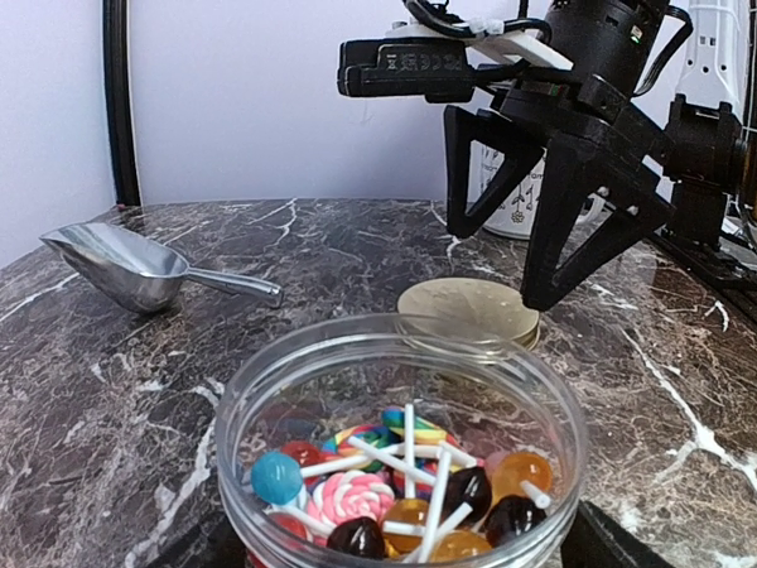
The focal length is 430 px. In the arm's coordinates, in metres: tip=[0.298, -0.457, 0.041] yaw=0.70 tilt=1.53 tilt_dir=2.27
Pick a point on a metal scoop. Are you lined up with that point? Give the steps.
Metal scoop: at (139, 272)
Where the gripper would land if it went straight down: (404, 535)
Error right in the image ≈ -0.155 m
Error up in the image ≈ 0.153 m
Image right, in the arm's axes = (cos(yaw), sin(yaw)) = (cos(0.70), sin(0.70)) = (0.765, 0.644)
Image up, in the arm's axes = (-sin(yaw), cos(yaw)) = (-0.644, 0.765)
Move = error right × image right + error up × image up = -0.155 × (0.765, 0.644) + 0.153 × (-0.644, 0.765) = (-0.217, 0.017) m
Goal = tip + move = (0.298, -0.457) + (-0.217, 0.017) = (0.081, -0.440) m
Distance to move = √((-0.217)² + 0.017²) = 0.218 m
Lined up (within 0.02 m)? 0.218 ≥ 0.02, so no
